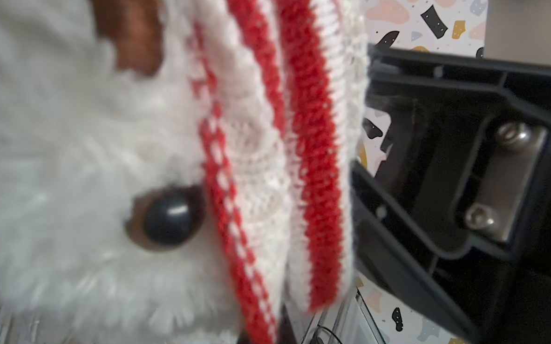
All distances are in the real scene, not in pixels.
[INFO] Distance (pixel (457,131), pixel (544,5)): 5.9 centimetres.
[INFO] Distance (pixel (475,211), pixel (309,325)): 43.6 centimetres.
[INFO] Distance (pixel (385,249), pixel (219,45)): 5.8 centimetres.
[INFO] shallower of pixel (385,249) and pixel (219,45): Pixel (219,45).
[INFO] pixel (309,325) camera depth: 47.0 centimetres.
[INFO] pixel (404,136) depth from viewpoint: 10.4 centimetres.
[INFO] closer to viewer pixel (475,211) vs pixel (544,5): Pixel (475,211).
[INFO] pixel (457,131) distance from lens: 8.8 centimetres.
